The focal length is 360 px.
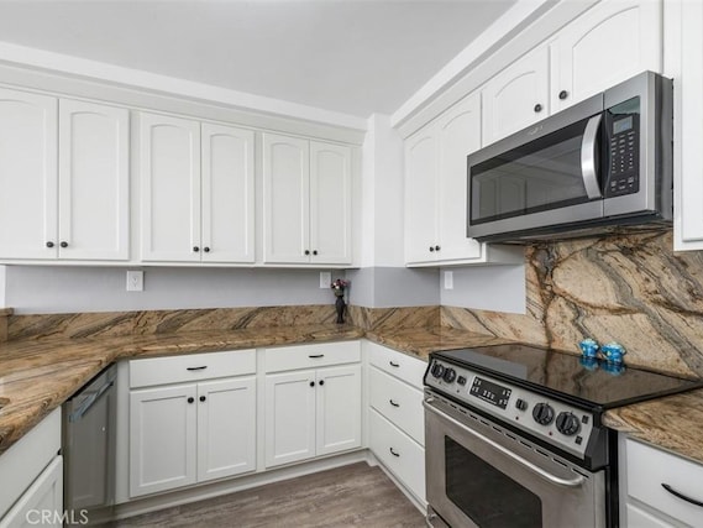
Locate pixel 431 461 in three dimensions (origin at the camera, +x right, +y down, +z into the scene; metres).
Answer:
(0.38, 0.94, 1.70)

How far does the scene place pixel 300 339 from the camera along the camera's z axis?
87.9 inches

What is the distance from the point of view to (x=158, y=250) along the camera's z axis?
2179mm

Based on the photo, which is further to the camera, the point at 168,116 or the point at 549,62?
the point at 168,116

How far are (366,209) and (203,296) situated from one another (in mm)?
1342

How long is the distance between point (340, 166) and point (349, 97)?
1.63 feet

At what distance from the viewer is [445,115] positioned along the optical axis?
2168mm

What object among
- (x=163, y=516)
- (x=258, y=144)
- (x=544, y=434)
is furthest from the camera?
(x=258, y=144)

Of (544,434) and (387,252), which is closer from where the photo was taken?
(544,434)

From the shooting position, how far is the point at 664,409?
1013 mm

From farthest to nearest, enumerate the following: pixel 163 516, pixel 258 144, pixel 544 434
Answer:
1. pixel 258 144
2. pixel 163 516
3. pixel 544 434

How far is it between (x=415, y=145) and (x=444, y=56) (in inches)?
26.3

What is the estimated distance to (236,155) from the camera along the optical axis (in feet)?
7.76

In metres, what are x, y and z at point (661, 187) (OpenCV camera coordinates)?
(0.98, -0.24, 1.11)

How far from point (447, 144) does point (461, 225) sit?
0.52 m

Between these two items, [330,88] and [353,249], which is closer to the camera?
[330,88]

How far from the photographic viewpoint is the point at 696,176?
3.40 feet

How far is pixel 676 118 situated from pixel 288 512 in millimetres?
2402

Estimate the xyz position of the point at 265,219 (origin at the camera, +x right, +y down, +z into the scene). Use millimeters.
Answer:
(-590, -305, 2439)

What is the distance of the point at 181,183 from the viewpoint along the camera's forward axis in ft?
7.34

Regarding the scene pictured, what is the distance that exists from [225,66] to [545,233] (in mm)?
1874

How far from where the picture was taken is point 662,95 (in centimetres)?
110

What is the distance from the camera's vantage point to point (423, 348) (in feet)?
6.24
